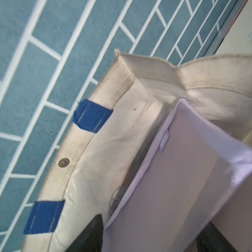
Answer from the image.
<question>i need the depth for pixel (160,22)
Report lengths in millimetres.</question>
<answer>Roughly 256 millimetres.</answer>
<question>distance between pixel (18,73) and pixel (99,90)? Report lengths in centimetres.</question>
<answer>It's about 10.7 centimetres.</answer>
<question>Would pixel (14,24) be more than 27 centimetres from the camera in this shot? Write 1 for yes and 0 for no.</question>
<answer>0</answer>
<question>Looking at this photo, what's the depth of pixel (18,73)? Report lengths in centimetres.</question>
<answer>The camera is 20.0 centimetres from pixel (18,73).</answer>
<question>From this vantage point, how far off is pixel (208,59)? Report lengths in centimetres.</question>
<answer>About 9.2 centimetres from the camera.</answer>
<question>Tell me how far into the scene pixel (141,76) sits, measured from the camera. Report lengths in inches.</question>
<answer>Close to 6.1 inches.</answer>
